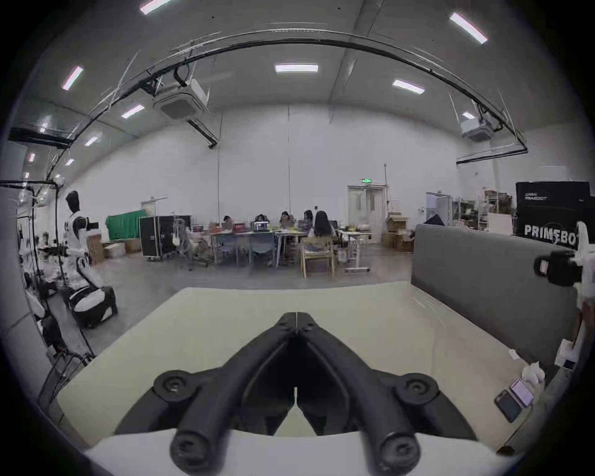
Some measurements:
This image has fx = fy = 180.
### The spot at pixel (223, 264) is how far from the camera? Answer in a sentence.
In this image, the depth of the spot at pixel (223, 264) is roughly 404.0 centimeters.

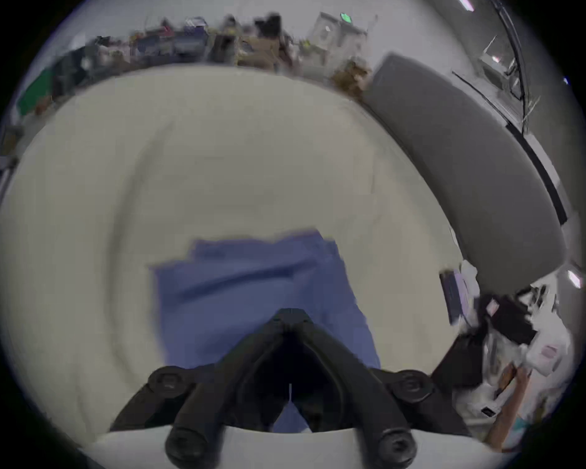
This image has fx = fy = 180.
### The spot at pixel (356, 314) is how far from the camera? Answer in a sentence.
In this image, the depth of the spot at pixel (356, 314) is roughly 22.9 centimeters.

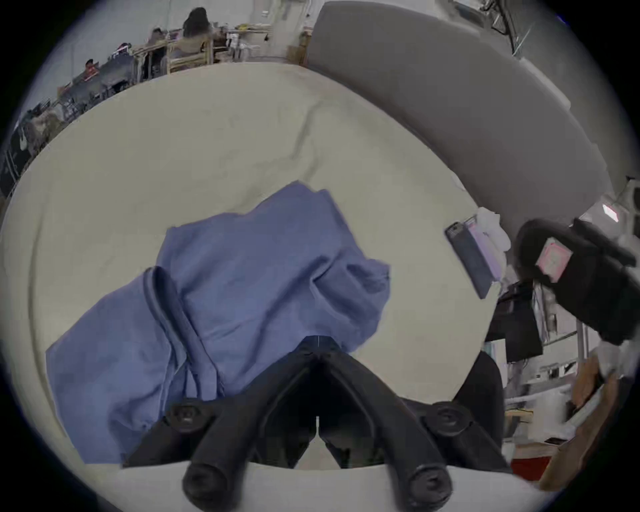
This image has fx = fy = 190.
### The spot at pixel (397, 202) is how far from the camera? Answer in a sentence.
In this image, the depth of the spot at pixel (397, 202) is roughly 30.6 centimeters.

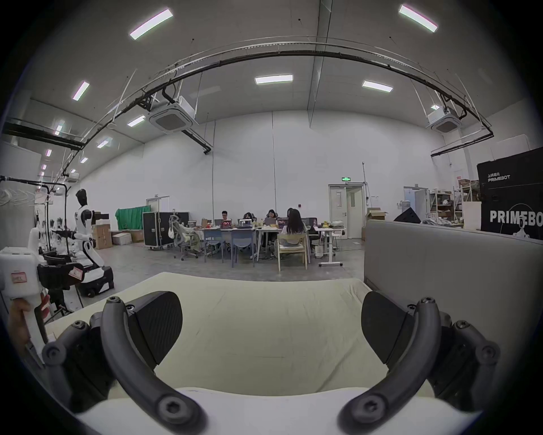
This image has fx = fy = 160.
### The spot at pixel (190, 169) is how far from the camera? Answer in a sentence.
In this image, the depth of the spot at pixel (190, 169) is roughly 654.2 centimeters.

